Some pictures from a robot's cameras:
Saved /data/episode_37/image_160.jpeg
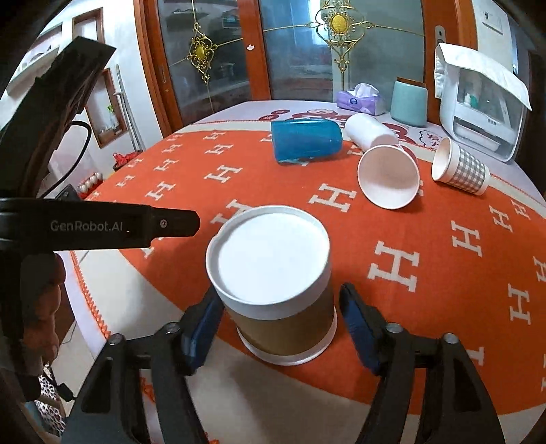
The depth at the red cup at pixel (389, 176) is 21 centimetres.
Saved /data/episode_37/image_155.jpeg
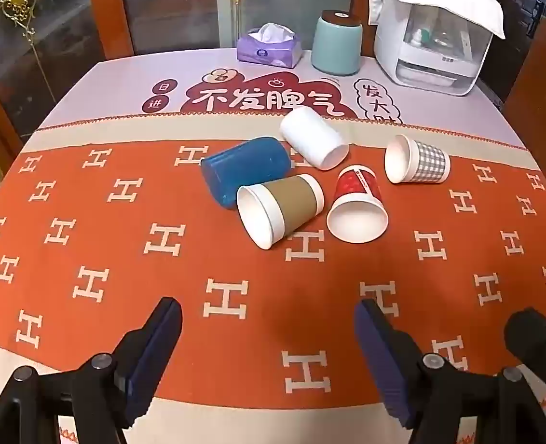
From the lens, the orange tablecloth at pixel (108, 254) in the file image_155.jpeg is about 34 centimetres away.
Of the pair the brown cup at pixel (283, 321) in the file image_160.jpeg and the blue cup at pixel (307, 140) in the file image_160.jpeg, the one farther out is the blue cup.
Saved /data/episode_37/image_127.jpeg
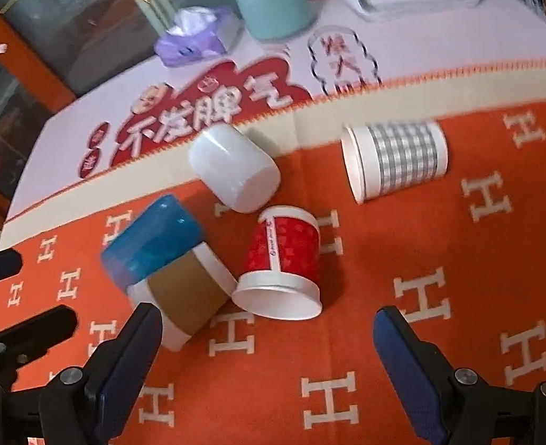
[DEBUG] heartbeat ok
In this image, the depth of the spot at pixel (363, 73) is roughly 39 centimetres.
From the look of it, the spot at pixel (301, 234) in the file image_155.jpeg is 37 centimetres from the camera.
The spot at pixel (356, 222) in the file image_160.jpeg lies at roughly 21 centimetres from the camera.
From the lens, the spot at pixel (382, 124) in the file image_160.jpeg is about 28 centimetres away.
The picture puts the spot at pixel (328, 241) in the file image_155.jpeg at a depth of 37 centimetres.
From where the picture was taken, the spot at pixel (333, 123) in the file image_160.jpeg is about 28 centimetres away.
